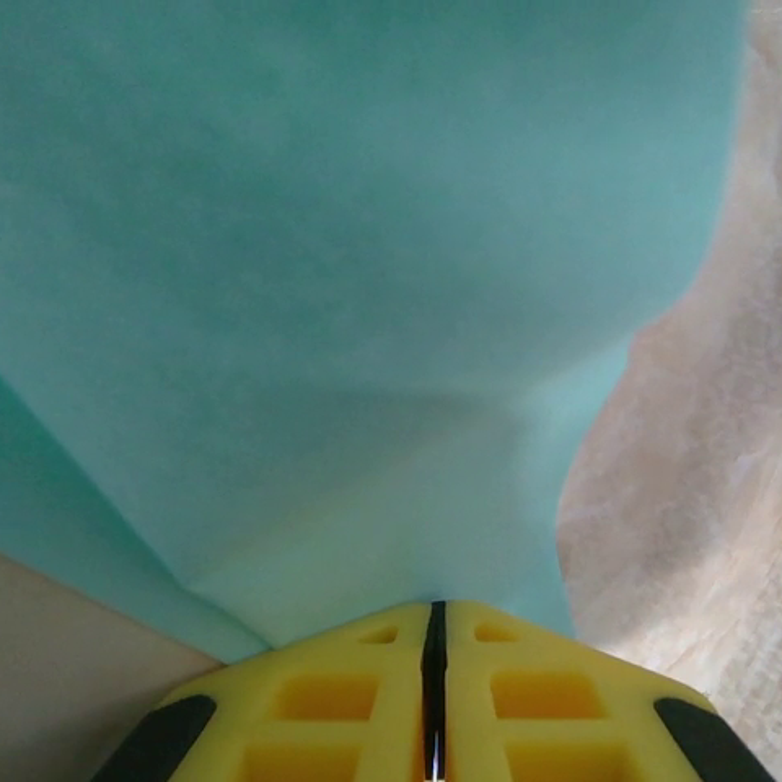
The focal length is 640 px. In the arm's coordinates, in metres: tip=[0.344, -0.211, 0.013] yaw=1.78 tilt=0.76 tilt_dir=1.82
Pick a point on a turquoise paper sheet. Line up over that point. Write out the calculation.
Turquoise paper sheet: pixel (292, 281)
Spot straight below the gripper: (423, 622)
Gap right in the picture ≈ -0.017 m
Gap up in the picture ≈ 0.055 m
Picture right, in the arm's axes = (cos(yaw), sin(yaw)) = (cos(1.78), sin(1.78)) = (-0.208, 0.978)
Picture up, in the arm's axes = (-sin(yaw), cos(yaw)) = (-0.978, -0.208)
Move = gap right × picture right + gap up × picture up = -0.017 × (-0.208, 0.978) + 0.055 × (-0.978, -0.208) = (-0.050, -0.028) m
New position = tip + move = (0.344, -0.211) + (-0.050, -0.028) = (0.294, -0.239) m
Length of the move = √((-0.050)² + (-0.028)²) = 0.057 m
Lined up before moving (within 0.02 m)? 0.057 ≥ 0.02, so no
